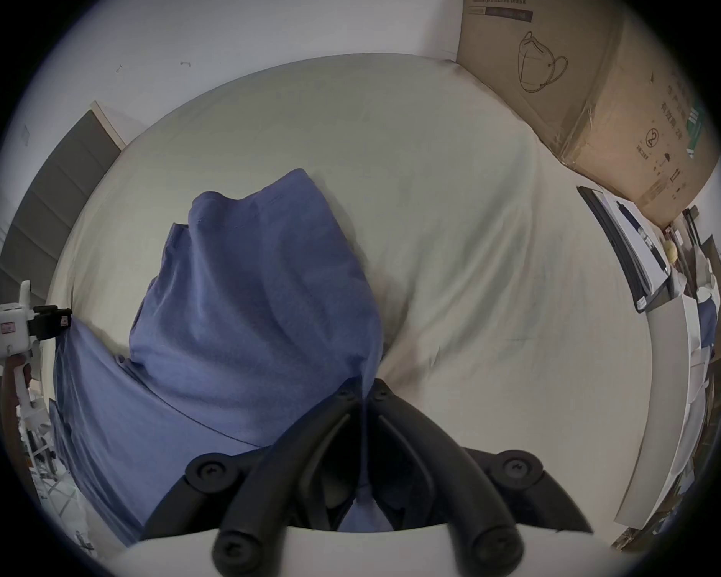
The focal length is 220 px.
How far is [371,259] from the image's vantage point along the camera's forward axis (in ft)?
0.41

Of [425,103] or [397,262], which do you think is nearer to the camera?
[397,262]

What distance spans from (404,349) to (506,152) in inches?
9.10

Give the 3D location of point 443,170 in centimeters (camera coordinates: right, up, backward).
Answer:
(6.8, 9.7, -15.5)

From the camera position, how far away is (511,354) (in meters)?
0.10

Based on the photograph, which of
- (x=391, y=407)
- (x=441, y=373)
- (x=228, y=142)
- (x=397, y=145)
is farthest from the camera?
(x=228, y=142)

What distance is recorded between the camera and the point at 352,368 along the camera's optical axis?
10.6 cm

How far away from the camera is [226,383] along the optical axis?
103 mm

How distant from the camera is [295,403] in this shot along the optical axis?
0.10 meters

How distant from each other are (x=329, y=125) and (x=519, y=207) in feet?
0.66

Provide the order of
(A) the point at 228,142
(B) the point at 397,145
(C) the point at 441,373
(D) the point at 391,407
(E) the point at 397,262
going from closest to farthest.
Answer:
(D) the point at 391,407 → (C) the point at 441,373 → (E) the point at 397,262 → (B) the point at 397,145 → (A) the point at 228,142

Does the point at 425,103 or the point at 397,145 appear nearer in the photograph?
the point at 397,145

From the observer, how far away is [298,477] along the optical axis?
4.2 cm

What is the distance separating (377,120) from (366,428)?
265mm

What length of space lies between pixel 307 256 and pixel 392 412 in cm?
9.4

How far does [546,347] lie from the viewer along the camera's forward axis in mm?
101

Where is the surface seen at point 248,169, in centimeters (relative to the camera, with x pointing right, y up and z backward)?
(-10.5, 11.2, -16.9)

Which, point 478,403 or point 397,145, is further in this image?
point 397,145

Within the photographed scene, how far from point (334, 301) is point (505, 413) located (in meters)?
0.12

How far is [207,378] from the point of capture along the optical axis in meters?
0.10

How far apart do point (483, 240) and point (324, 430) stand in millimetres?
138

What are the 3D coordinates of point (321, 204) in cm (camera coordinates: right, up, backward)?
(-2.5, 5.5, -13.5)

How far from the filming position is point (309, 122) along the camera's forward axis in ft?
0.64
